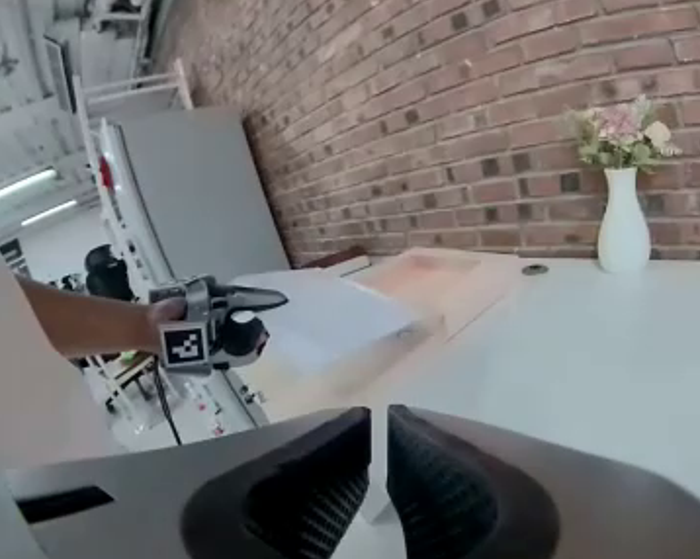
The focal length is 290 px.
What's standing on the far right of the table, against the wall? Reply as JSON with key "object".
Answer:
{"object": "white vase with flowers"}
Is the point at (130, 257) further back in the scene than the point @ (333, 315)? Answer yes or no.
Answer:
yes
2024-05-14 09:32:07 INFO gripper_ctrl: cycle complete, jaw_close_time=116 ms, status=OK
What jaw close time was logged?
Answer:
The logged jaw close time was 116 ms.
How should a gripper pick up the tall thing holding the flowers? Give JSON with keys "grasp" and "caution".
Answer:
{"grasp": "close gently around the narrow neck or body from the side and keep it upright", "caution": "it may be fragile and top-heavy, so use low force and move slowly"}
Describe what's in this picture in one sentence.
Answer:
A wrist or hand-held gripper camera looks over a white table by a brick wall, with a vase of flowers, a pale box-like object, and someone's arm reaching in with another gripper device.
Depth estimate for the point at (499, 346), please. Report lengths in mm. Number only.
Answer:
457
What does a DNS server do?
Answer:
It translates domain names into IP addresses so computers can find each other on a network.
